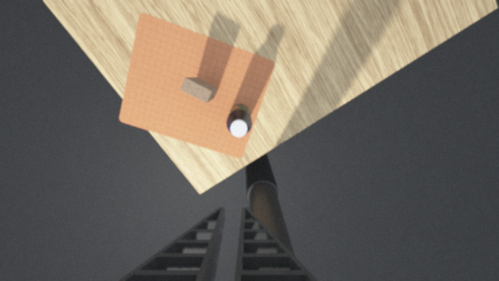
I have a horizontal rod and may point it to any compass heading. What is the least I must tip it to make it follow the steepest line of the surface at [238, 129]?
About 0 deg.

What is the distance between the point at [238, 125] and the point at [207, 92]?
About 9.4 cm.

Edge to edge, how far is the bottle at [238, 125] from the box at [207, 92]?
About 4.9 cm.

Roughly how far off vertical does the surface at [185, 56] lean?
About 90 deg.

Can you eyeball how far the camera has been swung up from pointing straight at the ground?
About 16 deg.

